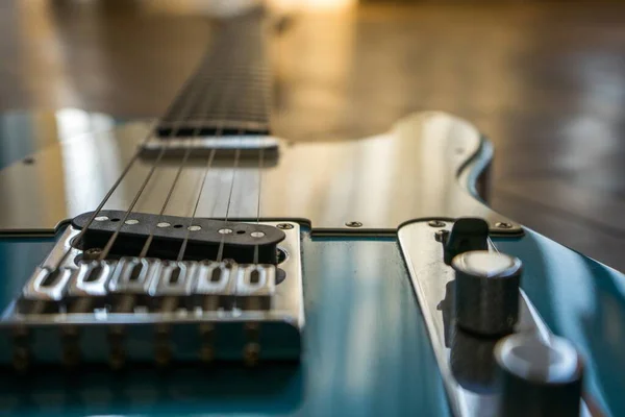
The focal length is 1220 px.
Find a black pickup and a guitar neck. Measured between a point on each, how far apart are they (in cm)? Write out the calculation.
Black pickup: at (176, 234), depth ~ 46.9 cm
Guitar neck: at (226, 86), depth ~ 76.9 cm
Offset across the image ~ 8.7 cm
Depth offset = 76.9 - 46.9 = 30.0 cm
Straight-line distance = sqrt(offset across the image**2 + depth offset**2) = sqrt(8.7**2 + 30.0**2) = 31.2 cm
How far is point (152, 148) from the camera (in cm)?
63.1
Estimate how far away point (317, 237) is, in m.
0.509
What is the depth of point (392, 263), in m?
0.483
